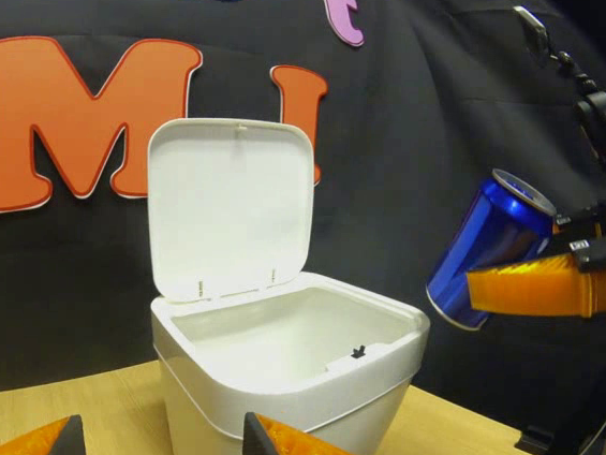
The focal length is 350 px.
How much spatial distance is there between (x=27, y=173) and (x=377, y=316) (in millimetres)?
485

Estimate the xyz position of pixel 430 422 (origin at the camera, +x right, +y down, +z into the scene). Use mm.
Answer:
(277, 364, 512)

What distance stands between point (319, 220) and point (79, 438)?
0.694 meters

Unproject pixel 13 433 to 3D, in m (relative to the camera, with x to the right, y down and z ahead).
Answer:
(-0.426, 0.376, 0.303)

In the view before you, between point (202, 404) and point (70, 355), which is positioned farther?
point (70, 355)

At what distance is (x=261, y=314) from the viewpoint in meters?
0.372

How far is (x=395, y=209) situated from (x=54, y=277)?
2.407 feet

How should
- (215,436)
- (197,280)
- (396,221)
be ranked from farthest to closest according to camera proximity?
(396,221)
(197,280)
(215,436)

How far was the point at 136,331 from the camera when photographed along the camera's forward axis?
1.806 ft

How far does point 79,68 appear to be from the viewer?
0.378 meters

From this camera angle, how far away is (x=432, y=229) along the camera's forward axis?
768 mm

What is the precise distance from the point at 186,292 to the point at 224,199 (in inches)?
4.43

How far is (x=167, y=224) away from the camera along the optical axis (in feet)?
0.969

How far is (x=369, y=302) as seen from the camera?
1.087 feet

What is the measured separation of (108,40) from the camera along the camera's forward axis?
0.398 metres

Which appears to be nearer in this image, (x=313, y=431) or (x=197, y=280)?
(x=313, y=431)

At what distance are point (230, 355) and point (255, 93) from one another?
509mm

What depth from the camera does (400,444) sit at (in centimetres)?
45.3

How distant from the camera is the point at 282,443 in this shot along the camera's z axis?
10.7 centimetres

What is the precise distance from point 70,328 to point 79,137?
0.367m

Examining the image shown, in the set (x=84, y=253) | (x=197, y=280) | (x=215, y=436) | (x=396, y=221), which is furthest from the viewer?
(x=396, y=221)

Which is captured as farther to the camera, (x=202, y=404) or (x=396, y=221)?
(x=396, y=221)

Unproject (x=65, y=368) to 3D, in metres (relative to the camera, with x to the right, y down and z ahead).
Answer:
(-0.413, 0.293, 0.461)
